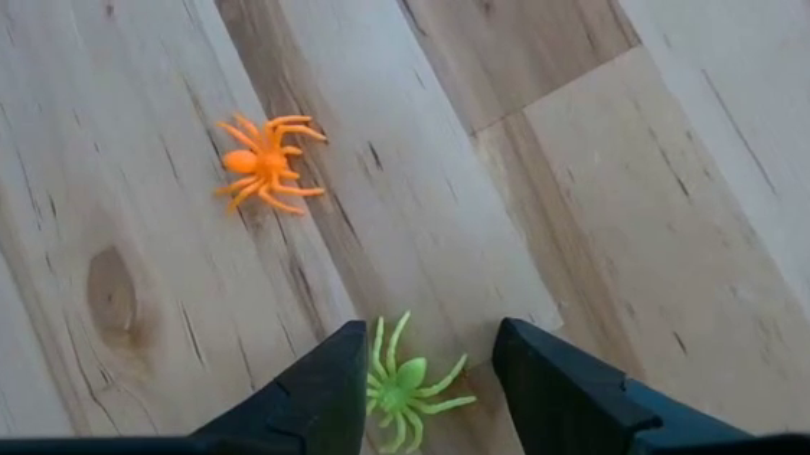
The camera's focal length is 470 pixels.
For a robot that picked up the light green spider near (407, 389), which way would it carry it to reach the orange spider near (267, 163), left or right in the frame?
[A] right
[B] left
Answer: B
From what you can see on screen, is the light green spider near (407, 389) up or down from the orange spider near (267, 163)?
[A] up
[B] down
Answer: B
